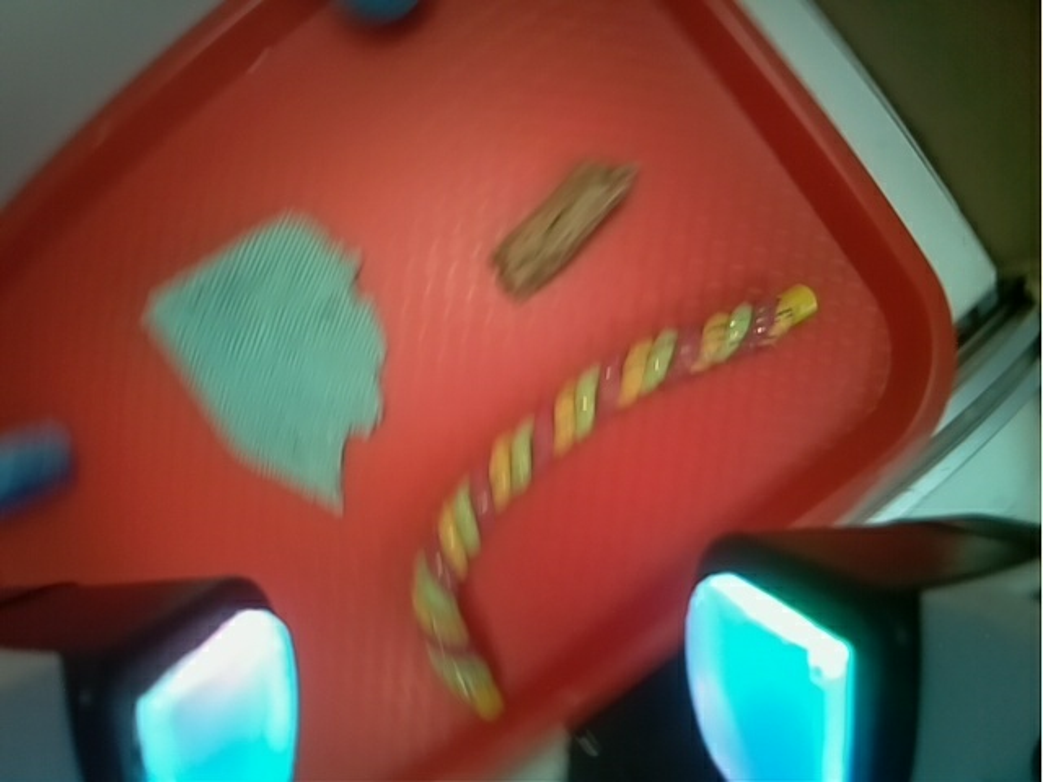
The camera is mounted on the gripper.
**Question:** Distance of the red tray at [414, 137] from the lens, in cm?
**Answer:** approx. 20.4 cm

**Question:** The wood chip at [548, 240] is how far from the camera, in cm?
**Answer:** approx. 19.9 cm

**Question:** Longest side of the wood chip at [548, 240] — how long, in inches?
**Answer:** approx. 2.5 in

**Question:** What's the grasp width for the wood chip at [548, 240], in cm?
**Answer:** approx. 2.1 cm

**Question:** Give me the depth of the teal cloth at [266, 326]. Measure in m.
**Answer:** approx. 0.205 m

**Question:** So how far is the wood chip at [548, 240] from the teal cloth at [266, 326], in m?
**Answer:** approx. 0.112 m

